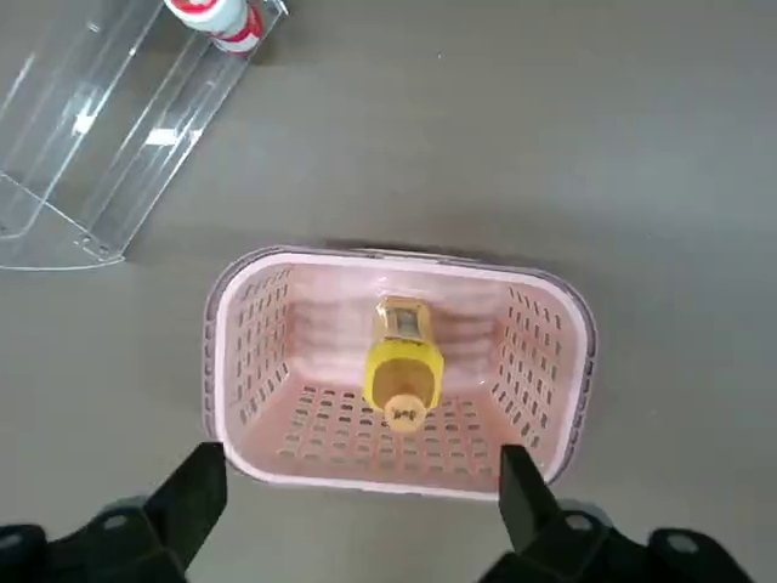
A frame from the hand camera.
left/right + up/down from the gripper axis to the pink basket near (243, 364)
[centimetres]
12cm left, then 4cm down
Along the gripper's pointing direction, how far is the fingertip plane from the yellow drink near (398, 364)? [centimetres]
19cm
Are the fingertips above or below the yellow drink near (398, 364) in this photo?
below
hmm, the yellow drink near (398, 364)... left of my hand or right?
right
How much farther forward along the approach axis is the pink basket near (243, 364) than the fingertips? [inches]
10in
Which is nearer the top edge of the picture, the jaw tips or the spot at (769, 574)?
the jaw tips
